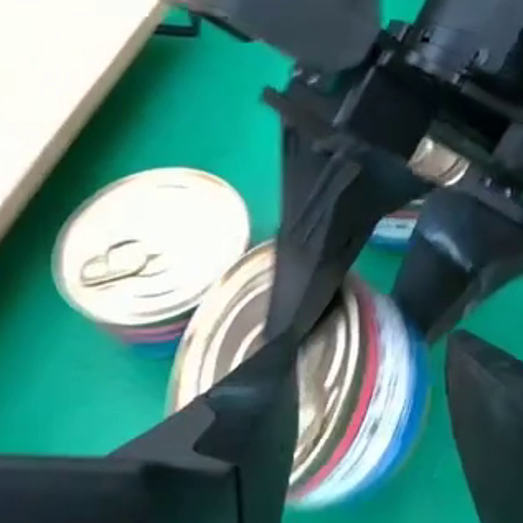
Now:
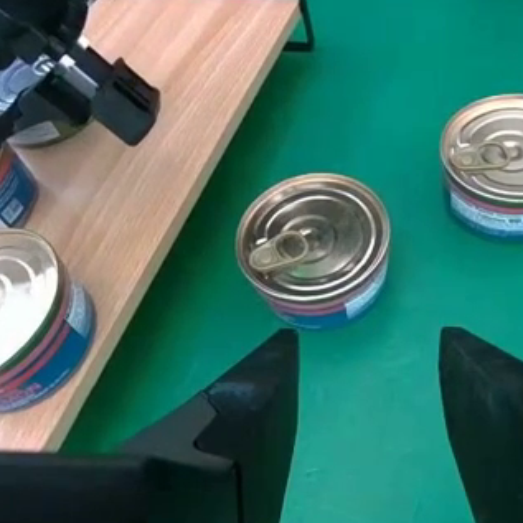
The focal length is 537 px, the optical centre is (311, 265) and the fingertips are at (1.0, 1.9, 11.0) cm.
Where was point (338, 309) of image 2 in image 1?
[177, 334]
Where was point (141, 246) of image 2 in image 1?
out of view
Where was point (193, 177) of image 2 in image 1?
[25, 171]
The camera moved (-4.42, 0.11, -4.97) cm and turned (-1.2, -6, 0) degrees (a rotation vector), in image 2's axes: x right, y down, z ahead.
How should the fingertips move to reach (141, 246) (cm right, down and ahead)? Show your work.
In image 1: out of view, so can't triangulate
Depth by eye ≈ 30.4 cm
Right of the camera = (x − centre x) × depth / focal length = (141 − 311) × 30.4 / 537 = -9.6 cm
Down from the camera = (y − centre y) × depth / focal length = (246 − 265) × 30.4 / 537 = -1.1 cm
Offset = (right, down, depth) − fingertips = (-9.6, -1.1, 30.4) − (1.0, 1.9, 11.0) = (-10.6, -3.0, 19.4) cm
Between the fingers? no
